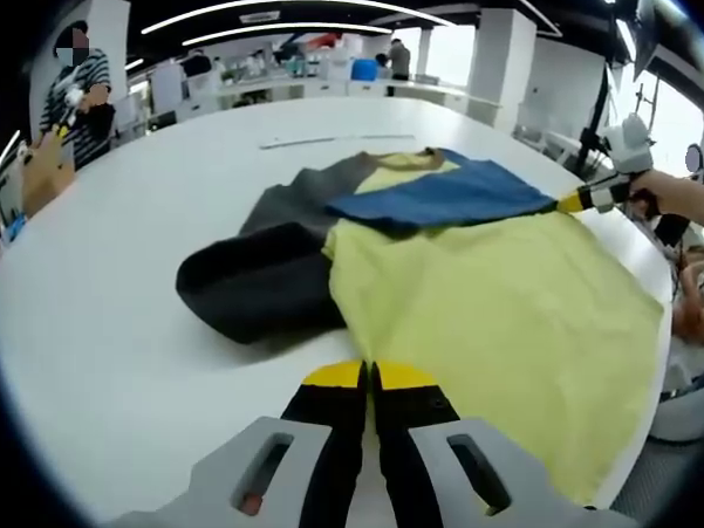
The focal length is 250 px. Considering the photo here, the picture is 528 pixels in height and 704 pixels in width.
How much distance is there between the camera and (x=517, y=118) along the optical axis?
2807mm

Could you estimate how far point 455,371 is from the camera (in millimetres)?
113

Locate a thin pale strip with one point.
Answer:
(334, 141)

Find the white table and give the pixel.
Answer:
(123, 331)

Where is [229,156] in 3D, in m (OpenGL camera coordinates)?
(-0.204, 0.173, -0.343)

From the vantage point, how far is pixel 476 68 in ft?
9.121

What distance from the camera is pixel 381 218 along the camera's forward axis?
193 mm

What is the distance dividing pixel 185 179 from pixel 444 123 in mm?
626

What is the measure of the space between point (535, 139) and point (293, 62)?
4690 millimetres

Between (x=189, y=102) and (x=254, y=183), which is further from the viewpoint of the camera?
(x=189, y=102)

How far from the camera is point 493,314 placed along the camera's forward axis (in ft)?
0.455

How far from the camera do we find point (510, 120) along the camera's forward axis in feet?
9.301

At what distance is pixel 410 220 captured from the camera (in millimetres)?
190

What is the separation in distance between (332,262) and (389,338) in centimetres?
6.0

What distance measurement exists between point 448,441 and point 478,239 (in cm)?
17.2

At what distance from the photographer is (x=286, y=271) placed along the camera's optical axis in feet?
0.475

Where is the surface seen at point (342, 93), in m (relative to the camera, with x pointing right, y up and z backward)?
(-0.111, 1.560, -1.890)

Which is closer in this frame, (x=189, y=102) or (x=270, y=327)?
(x=270, y=327)
